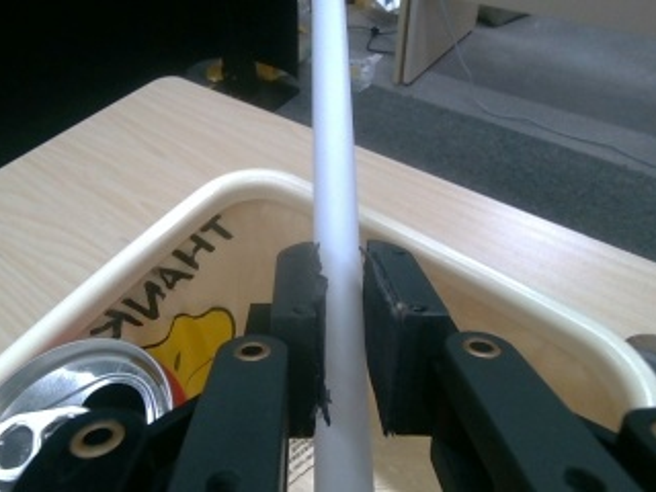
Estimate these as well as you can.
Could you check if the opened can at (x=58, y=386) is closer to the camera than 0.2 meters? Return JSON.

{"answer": true}

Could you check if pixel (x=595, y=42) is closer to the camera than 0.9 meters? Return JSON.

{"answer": false}

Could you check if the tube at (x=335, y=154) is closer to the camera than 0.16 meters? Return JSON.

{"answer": true}

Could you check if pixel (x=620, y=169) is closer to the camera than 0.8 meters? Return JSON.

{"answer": false}

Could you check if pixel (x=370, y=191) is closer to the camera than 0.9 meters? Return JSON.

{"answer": true}

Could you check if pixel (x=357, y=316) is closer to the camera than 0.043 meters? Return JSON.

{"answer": false}

